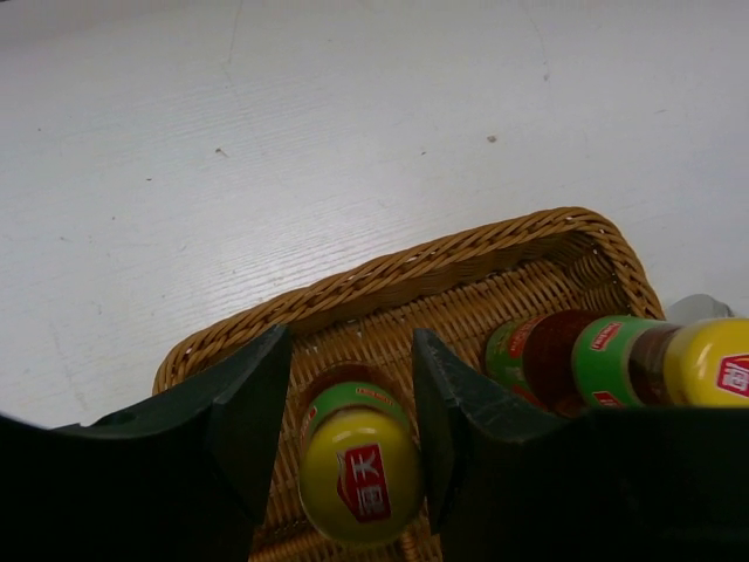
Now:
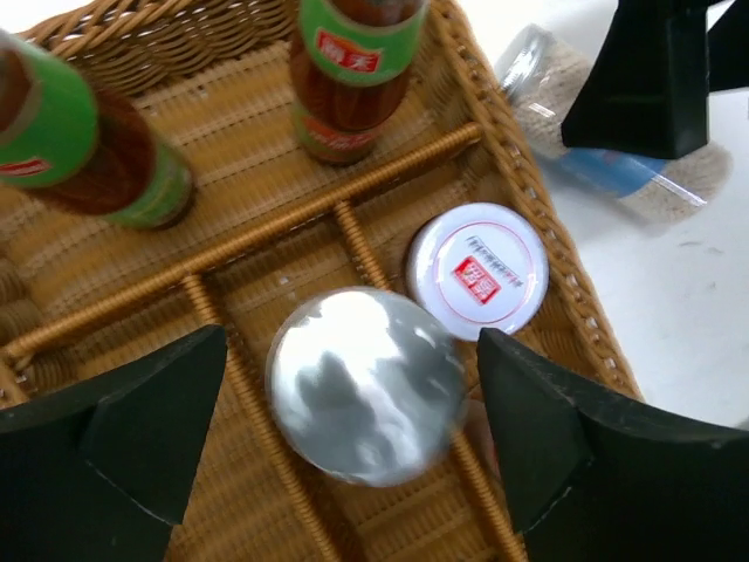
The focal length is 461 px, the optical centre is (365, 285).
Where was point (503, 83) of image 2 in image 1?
hidden
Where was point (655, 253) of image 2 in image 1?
out of view
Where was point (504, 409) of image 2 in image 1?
on the gripper
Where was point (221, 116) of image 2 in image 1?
hidden
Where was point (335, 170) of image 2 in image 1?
hidden
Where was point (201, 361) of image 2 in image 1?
on the gripper
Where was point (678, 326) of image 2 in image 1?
out of view
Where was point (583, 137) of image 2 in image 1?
out of view
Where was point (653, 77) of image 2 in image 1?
out of view
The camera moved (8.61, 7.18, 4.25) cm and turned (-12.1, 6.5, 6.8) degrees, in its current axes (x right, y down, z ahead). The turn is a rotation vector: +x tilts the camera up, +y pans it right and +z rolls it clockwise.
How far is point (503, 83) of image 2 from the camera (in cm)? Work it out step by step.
In image 1: hidden, so can't triangulate
Depth ~ 26.2 cm
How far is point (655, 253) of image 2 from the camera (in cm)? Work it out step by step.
In image 1: out of view, so can't triangulate
Depth ~ 33.0 cm
